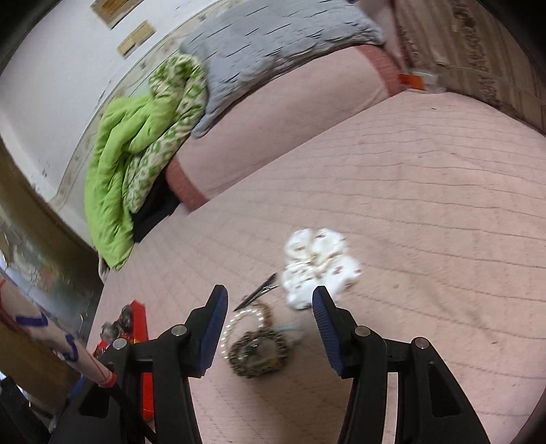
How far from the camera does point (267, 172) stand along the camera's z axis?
47.4 centimetres

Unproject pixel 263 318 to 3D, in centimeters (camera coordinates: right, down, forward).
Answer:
(-0.6, 9.4, 22.6)

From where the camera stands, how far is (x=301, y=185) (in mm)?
359

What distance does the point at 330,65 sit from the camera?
40.5cm

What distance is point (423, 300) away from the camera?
14.1cm

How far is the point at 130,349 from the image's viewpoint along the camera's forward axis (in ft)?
0.202

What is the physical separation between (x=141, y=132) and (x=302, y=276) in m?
0.651

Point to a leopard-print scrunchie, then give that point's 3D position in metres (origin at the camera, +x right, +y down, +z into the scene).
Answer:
(259, 355), at (-0.010, 0.122, 0.190)

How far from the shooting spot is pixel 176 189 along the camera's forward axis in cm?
59.9

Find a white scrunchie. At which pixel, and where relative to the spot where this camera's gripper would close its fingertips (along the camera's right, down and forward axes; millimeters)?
(320, 266), offset (50, -6, 72)

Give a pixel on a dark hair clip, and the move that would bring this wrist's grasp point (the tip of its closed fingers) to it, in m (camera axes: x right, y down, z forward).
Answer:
[259,293], offset (-0.014, 0.035, 0.124)

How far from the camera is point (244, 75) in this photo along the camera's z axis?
0.420 meters

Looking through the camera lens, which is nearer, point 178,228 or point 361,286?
point 361,286

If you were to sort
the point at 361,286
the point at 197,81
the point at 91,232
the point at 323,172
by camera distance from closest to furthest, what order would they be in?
the point at 361,286, the point at 323,172, the point at 197,81, the point at 91,232

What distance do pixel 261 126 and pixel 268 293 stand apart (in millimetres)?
426

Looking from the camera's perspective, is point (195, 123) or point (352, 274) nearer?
point (352, 274)

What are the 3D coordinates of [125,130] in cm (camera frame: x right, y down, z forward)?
(-47.1, -34.2, 50.4)

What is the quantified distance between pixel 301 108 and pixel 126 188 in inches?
25.56

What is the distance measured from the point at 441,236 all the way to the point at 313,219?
6.75 inches

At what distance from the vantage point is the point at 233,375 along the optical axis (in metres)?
0.192

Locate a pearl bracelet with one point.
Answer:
[238, 324]
